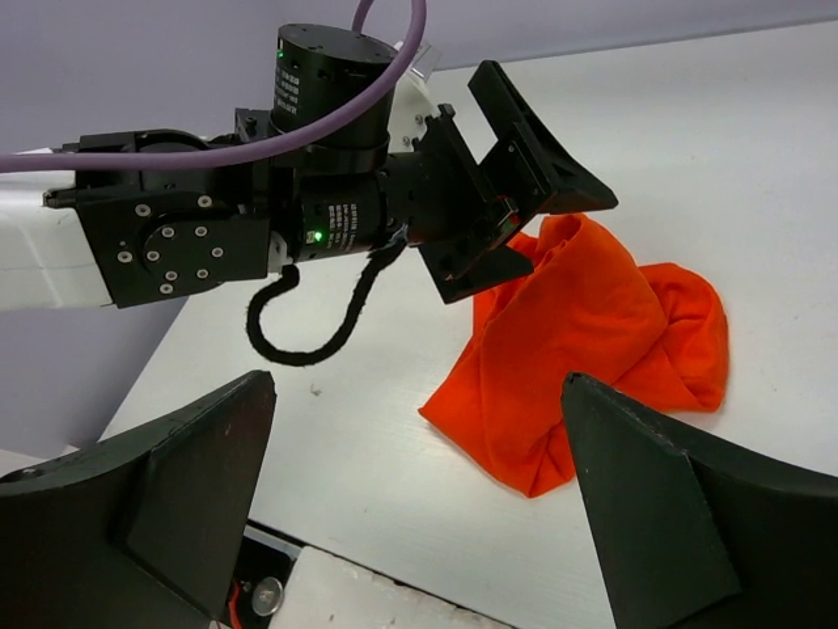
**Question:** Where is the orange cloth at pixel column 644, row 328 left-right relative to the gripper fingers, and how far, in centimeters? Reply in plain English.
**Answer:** Laterally, the orange cloth at pixel column 644, row 328 lies away from the gripper tips by 19.1 cm to the right.

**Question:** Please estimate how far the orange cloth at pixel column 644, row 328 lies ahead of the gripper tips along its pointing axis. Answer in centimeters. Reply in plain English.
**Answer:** To be level with the orange cloth at pixel column 644, row 328, the gripper must still advance 19.1 cm.

